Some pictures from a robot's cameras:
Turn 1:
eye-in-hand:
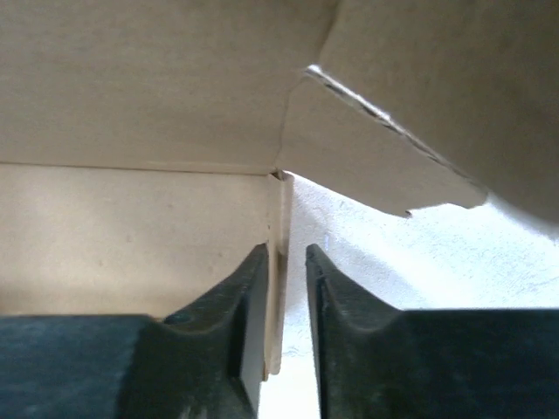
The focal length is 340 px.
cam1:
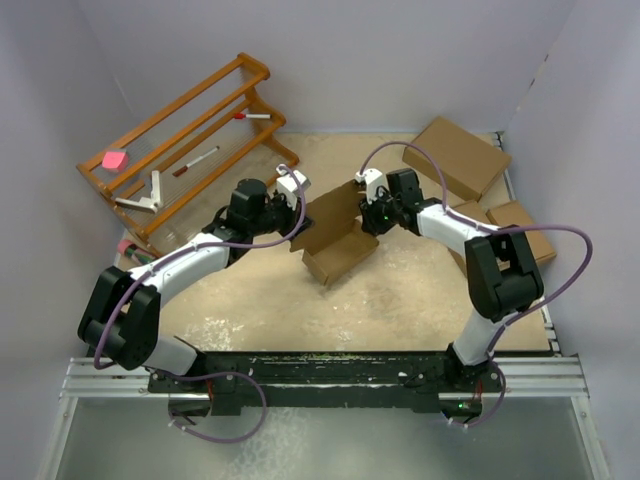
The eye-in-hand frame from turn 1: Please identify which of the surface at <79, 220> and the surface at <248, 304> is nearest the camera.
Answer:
The surface at <248, 304>.
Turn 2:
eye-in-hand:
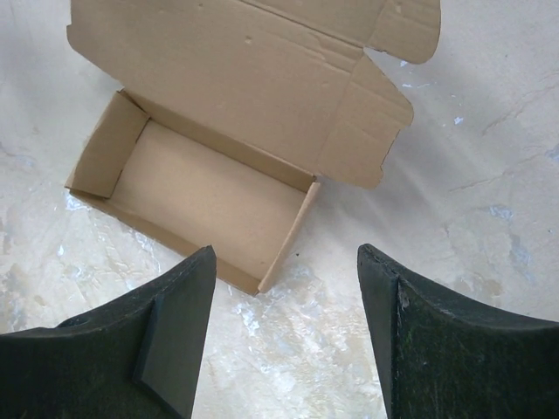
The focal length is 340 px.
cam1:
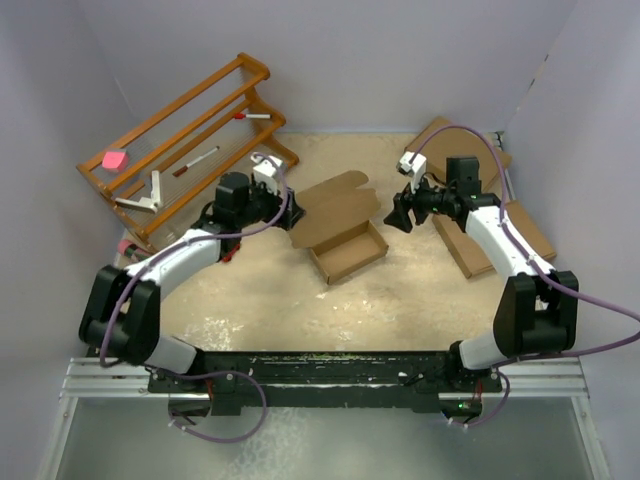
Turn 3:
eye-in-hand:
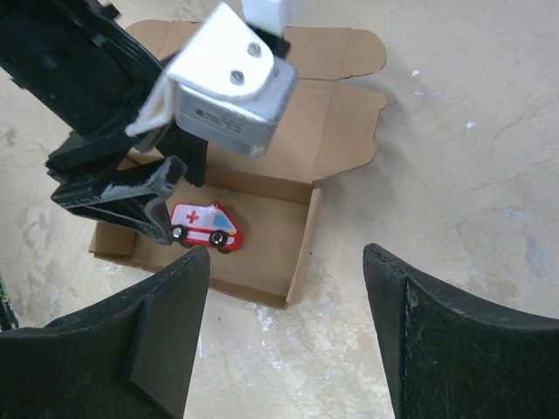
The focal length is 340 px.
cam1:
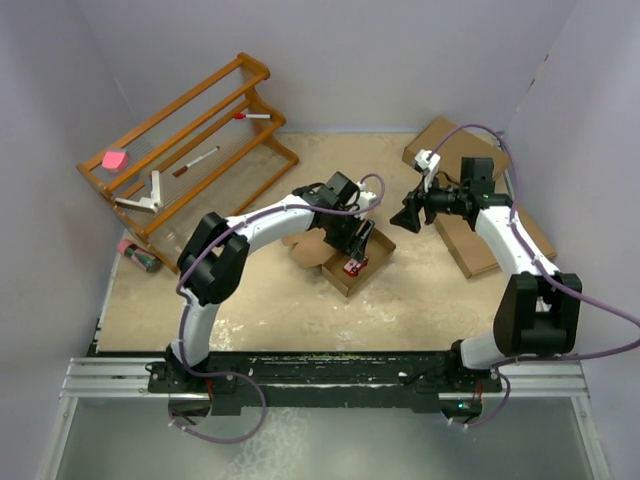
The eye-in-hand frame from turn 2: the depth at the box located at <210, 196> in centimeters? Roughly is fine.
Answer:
Roughly 31 cm.
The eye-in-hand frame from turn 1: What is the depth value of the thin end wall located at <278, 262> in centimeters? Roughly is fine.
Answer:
Roughly 20 cm.
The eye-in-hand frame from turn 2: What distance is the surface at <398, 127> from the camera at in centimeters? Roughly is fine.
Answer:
Roughly 20 cm.
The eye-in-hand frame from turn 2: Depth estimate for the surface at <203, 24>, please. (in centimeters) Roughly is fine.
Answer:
Roughly 23 cm.
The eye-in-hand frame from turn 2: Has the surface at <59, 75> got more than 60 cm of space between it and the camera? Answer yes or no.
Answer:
No.
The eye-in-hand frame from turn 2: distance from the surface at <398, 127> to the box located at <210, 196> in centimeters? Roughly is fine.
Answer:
Roughly 18 cm.
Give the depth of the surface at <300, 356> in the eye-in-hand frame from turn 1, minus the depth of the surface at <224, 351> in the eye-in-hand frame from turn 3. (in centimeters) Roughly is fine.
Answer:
-10 cm.
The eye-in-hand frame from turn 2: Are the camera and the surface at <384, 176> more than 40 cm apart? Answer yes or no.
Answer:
No.
